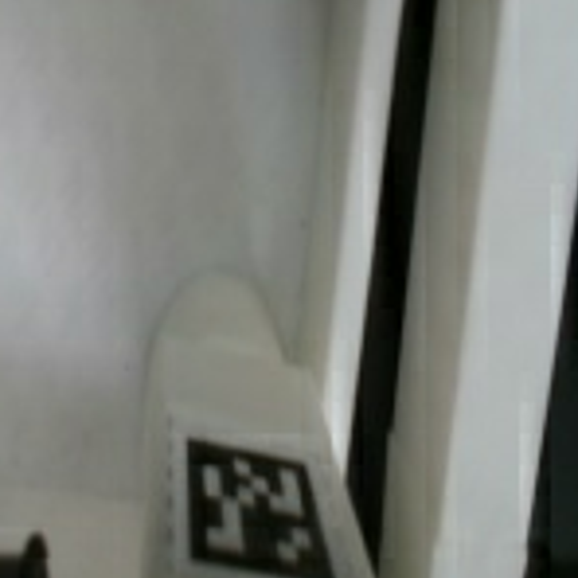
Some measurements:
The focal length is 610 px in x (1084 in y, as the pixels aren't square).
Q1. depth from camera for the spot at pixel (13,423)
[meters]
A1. Around 0.140 meters.

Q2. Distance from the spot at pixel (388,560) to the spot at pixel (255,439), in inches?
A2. Looks like 2.7 inches.

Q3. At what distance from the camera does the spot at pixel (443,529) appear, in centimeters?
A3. Roughly 13.3 centimeters from the viewpoint.

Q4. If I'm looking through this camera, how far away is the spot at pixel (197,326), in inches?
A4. I'd estimate 5.4 inches.

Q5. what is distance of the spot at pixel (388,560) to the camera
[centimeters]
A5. Estimated at 15.6 centimeters.

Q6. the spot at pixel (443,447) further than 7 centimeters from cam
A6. Yes

